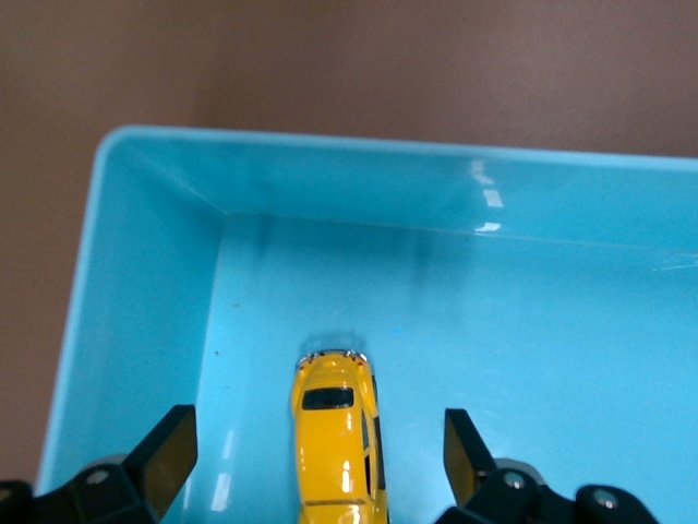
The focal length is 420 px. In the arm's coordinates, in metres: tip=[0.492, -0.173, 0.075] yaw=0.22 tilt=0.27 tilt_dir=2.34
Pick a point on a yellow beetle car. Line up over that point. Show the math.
Yellow beetle car: at (336, 437)
Spot straight below the gripper: (343, 392)
Error right in the image ~ -0.003 m
Error up in the image ~ -0.022 m
Image right, in the arm's axes = (cos(yaw), sin(yaw)) = (cos(0.22), sin(0.22)) = (0.976, 0.218)
Image up, in the arm's axes = (-sin(yaw), cos(yaw)) = (-0.218, 0.976)
Move = error right * image right + error up * image up = -0.003 * (0.976, 0.218) + (-0.022) * (-0.218, 0.976) = (0.002, -0.022) m
Goal = tip + move = (0.492, -0.173) + (0.002, -0.022) = (0.494, -0.195) m
Length of the move = sqrt(0.002**2 + (-0.022)**2) = 0.022 m
Lined up before moving (within 0.02 m)? 0.022 >= 0.02, so no
